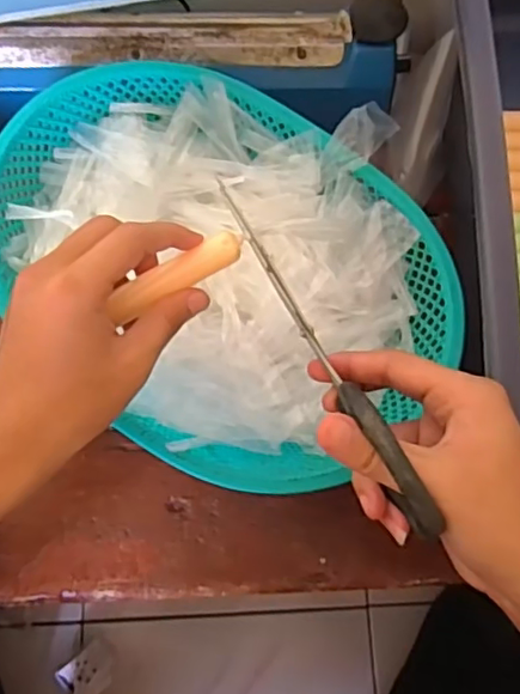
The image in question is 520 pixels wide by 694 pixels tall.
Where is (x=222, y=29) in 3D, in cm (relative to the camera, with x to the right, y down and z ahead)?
(-2.7, -22.7, 47.1)

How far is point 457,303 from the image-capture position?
0.42m

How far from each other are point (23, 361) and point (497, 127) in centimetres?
29.6

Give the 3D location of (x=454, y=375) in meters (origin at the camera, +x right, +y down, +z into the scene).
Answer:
(0.087, 0.012, 0.311)

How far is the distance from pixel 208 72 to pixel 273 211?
4.24 inches

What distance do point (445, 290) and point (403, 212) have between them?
0.189ft

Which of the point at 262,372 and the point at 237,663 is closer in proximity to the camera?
the point at 262,372

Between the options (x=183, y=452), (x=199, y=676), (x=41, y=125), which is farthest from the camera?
(x=199, y=676)

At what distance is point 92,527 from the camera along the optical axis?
46.3 centimetres

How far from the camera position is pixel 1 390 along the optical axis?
30.5 cm

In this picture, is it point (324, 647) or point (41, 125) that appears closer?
point (41, 125)

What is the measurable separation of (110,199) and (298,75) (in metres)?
0.18

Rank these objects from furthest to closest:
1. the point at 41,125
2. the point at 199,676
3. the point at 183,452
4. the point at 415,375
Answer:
1. the point at 199,676
2. the point at 41,125
3. the point at 183,452
4. the point at 415,375

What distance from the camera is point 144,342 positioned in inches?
12.77

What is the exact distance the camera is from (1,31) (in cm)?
45.5

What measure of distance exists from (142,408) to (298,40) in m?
0.28

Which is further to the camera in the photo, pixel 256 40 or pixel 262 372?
pixel 256 40

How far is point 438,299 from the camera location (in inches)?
16.83

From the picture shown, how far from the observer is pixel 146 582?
1.501 feet

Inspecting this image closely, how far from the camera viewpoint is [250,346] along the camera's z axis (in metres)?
0.43

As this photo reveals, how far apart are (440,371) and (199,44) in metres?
0.30

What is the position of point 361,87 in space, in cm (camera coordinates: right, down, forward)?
(7.5, -19.3, 49.9)

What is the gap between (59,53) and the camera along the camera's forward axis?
46.6 centimetres
